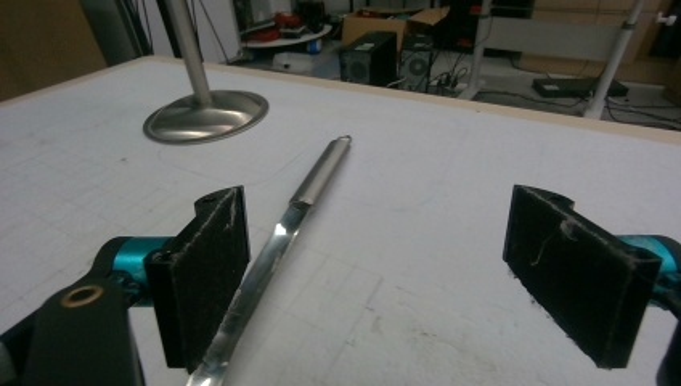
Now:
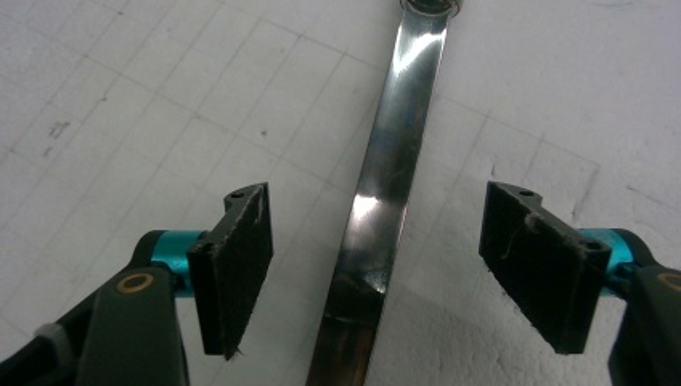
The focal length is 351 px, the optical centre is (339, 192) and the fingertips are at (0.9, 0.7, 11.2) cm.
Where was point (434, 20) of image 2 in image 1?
[301, 211]
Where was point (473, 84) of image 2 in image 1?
[323, 242]
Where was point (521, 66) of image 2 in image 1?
[349, 234]
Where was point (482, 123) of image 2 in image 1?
[325, 259]
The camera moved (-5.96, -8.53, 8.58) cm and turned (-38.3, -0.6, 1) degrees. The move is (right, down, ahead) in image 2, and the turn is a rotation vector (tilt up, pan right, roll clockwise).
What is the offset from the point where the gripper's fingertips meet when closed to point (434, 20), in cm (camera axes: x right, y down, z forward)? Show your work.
Match in image 1: (301, 211)
Lens distortion: small
With the camera's turn undone = (301, 211) rotated by (38.3, 0.6, -1) degrees = (295, -55)
Shift in x = 295 - 434 = -139 px
Pixels from centre = 295 - 339 = -44 px
Depth = (focal length · move right - pixels from centre · move ahead) / shift = (351 · (-5.96) - (-44) · 8.58) / (-139) = (-2091.96 - (-377.52)) / (-139) = -1714.44 / (-139) = 12.3 cm
Right of the camera = (x - centre x) · depth / focal length = (434 - 339) · 12.3 / 351 = 3.3 cm
Down from the camera = (y - centre y) · depth / focal length = (20 - 192) · 12.3 / 351 = -6.0 cm
Offset = (right, down, depth) - fingertips = (3.3, -6.0, 12.3) - (0.9, 0.7, 11.2) = (2.4, -6.7, 1.1) cm
Between the fingers? no
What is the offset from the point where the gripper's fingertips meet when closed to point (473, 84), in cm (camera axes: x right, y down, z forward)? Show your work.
Match in image 1: (323, 242)
Lens distortion: small
With the camera's turn undone = (323, 242) rotated by (38.3, 0.6, -1) degrees = (323, -12)
Shift in x = 323 - 473 = -150 px
Pixels from centre = 323 - 339 = -16 px
Depth = (focal length · move right - pixels from centre · move ahead) / shift = (351 · (-5.96) - (-16) · 8.58) / (-150) = (-2091.96 - (-137.28)) / (-150) = -1954.68 / (-150) = 13.0 cm
Right of the camera = (x - centre x) · depth / focal length = (473 - 339) · 13.0 / 351 = 5.0 cm
Down from the camera = (y - centre y) · depth / focal length = (84 - 192) · 13.0 / 351 = -4.0 cm
Offset = (right, down, depth) - fingertips = (5.0, -4.0, 13.0) - (0.9, 0.7, 11.2) = (4.1, -4.7, 1.8) cm
Between the fingers? no
